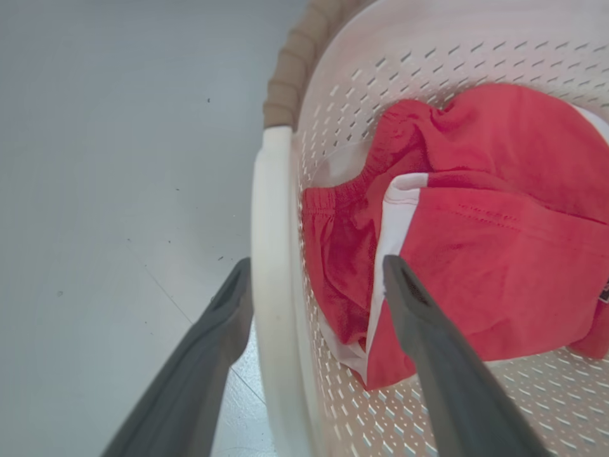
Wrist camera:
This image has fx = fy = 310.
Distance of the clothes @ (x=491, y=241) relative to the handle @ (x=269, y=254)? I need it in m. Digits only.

0.132

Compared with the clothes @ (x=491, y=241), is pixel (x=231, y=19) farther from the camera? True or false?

True.

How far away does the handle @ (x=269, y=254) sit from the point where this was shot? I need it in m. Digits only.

0.073

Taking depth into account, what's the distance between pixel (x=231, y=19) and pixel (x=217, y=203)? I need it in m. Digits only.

0.145

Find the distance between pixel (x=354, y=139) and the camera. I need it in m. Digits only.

0.206

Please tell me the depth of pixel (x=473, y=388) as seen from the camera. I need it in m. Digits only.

0.057

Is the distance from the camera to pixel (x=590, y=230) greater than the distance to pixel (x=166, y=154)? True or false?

False.

